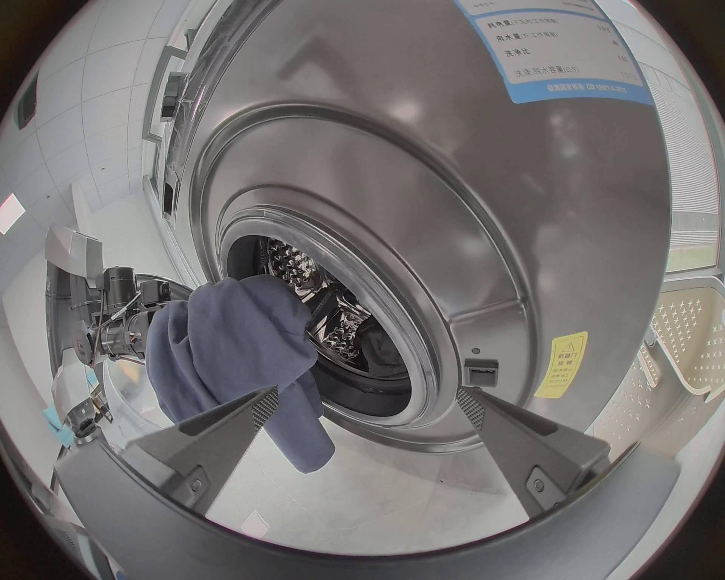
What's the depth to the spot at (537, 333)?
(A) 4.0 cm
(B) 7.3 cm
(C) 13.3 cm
(B)
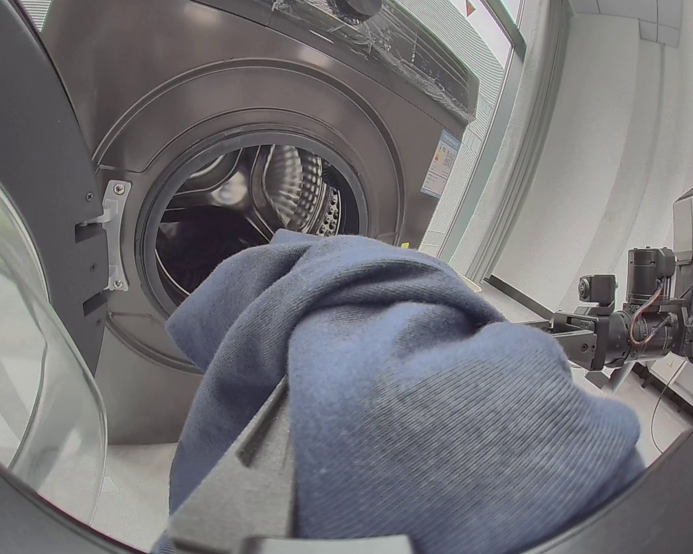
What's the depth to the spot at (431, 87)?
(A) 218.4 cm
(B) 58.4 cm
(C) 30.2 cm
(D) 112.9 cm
(C)
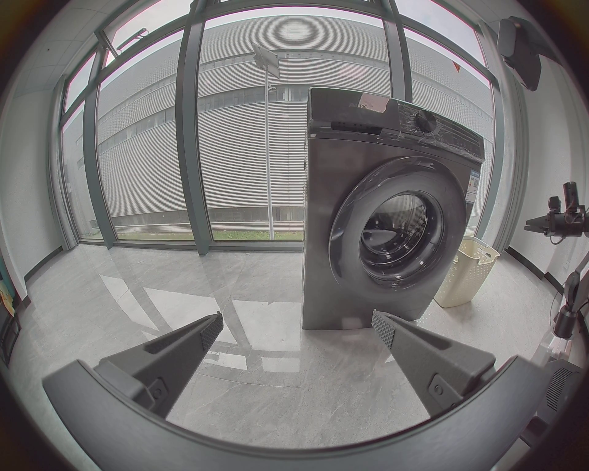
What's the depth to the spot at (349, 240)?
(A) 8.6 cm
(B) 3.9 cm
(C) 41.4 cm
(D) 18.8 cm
(C)
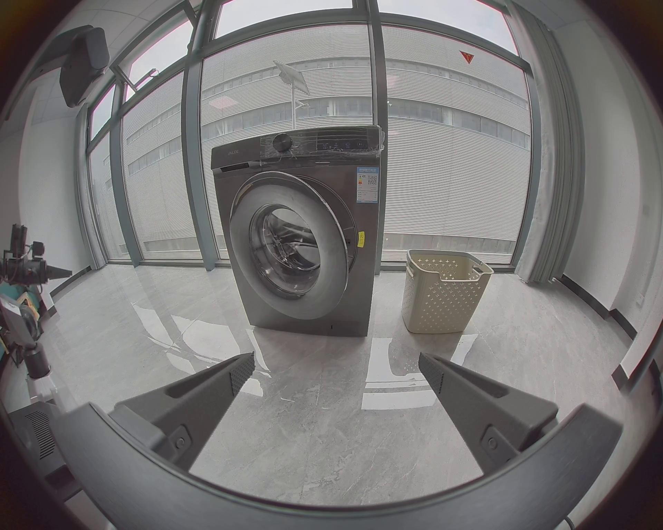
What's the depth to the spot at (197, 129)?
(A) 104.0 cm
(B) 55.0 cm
(A)
